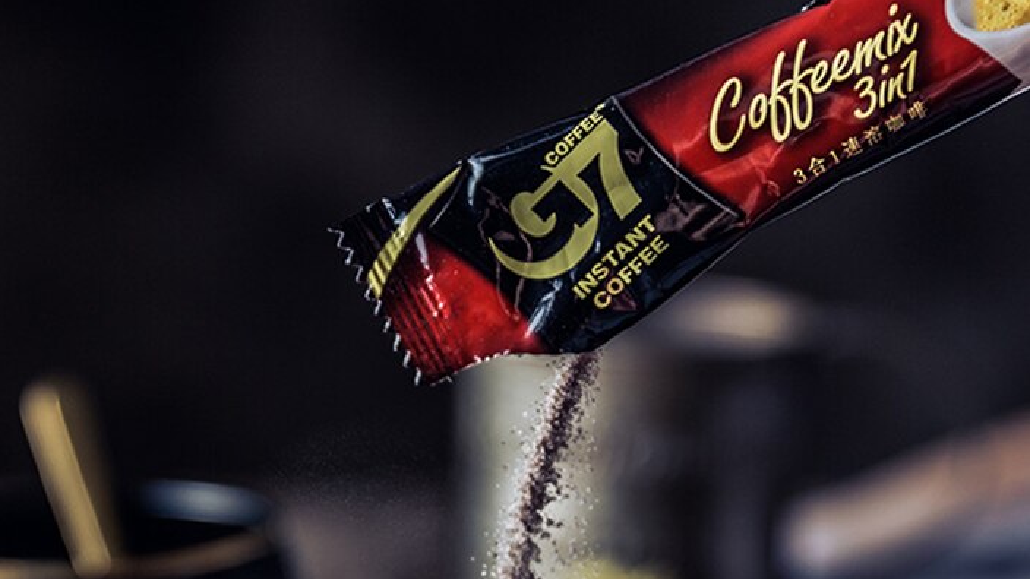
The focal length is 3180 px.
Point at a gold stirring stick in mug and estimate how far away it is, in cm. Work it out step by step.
Location: (73, 472)
Edge pixels: (46, 377), (103, 576)
Apparent size = √((103 − 46)² + (576 − 377)²) = 207 px
Actual size ≈ 5.1 cm
Depth = focal length × actual size ÷ apparent size = 3180 × 5.1 ÷ 207 = 78.3 cm
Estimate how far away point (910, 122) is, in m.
0.517
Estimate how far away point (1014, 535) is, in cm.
96.0
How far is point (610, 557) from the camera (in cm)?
93.9
